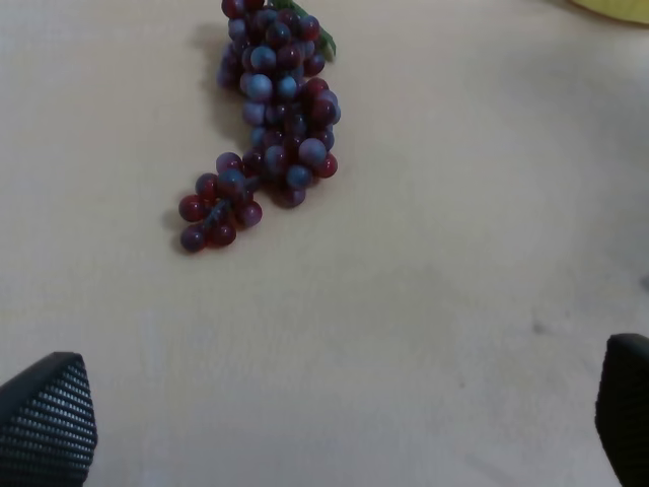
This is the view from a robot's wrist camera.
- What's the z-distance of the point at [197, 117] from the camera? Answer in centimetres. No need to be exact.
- Close to 49 centimetres.
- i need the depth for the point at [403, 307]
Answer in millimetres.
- About 401 millimetres from the camera.
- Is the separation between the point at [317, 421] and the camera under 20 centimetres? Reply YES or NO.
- NO.
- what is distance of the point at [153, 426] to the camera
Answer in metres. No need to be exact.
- Somewhere near 0.36 metres.
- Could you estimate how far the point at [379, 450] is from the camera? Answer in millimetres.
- Looks like 351 millimetres.
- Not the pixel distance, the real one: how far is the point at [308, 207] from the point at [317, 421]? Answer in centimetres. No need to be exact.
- ~15 centimetres
